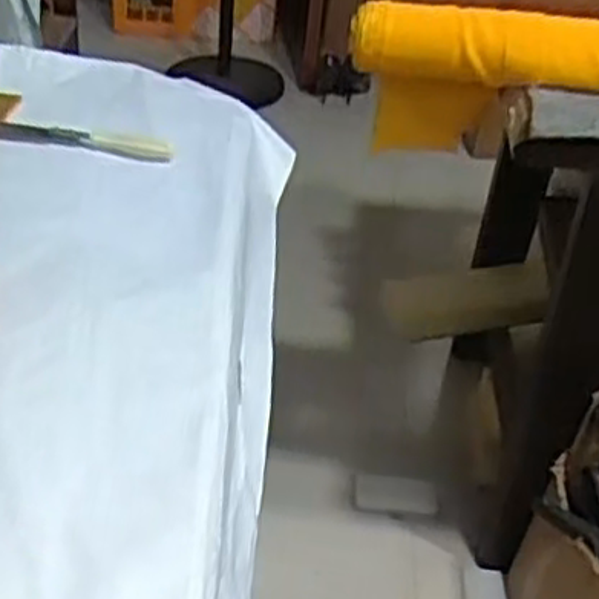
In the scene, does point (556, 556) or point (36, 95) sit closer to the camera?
point (36, 95)

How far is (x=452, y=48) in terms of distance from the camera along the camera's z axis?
43.94 inches

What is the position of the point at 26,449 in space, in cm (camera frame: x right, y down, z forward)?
(-16.2, 8.8, 55.4)

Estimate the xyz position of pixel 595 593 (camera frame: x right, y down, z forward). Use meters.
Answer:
(0.364, 0.364, 1.197)

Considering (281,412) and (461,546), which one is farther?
(281,412)

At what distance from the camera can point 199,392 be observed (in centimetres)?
65.8

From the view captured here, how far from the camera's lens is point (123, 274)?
736 mm

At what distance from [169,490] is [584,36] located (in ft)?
2.208

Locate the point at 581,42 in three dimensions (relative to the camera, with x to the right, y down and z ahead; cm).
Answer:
(26.8, -24.3, 101.4)

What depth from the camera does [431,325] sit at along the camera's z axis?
167.4cm

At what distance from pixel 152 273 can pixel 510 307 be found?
1.102 m

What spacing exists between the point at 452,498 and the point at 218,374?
3.028ft

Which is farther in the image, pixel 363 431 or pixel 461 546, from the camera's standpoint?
pixel 363 431

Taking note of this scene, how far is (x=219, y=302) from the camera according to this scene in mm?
755

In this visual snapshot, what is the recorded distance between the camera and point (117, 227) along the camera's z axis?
782 mm

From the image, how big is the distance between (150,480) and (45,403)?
84 millimetres

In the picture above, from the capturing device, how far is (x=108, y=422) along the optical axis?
1.938 feet

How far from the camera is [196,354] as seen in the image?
2.250ft

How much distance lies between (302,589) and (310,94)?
1.653 metres

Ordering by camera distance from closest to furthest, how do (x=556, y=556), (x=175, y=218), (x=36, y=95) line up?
(x=175, y=218), (x=36, y=95), (x=556, y=556)

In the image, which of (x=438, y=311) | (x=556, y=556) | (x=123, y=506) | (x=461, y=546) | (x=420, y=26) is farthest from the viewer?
(x=438, y=311)

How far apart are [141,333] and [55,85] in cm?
39.4

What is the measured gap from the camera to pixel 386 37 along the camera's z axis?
1080mm
